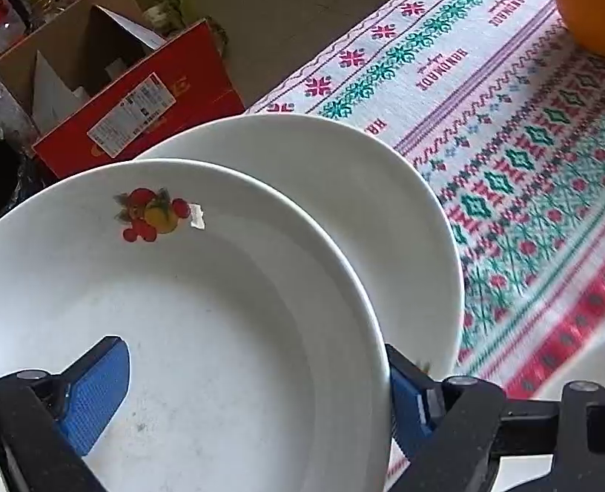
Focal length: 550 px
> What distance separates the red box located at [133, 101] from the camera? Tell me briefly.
It's about 28.6 inches away.
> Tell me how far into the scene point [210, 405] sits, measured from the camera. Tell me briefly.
I'd estimate 6.0 inches.
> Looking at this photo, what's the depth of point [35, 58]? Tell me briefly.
Close to 34.1 inches.
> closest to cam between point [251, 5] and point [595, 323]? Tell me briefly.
Point [595, 323] is closer.
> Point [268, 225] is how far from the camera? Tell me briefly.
Roughly 6.1 inches from the viewpoint.
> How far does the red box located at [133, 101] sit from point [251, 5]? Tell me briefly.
Approximately 29.4 inches.
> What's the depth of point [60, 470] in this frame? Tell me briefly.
About 2.5 inches.
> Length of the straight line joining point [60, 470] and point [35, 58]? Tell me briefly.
About 38.9 inches.
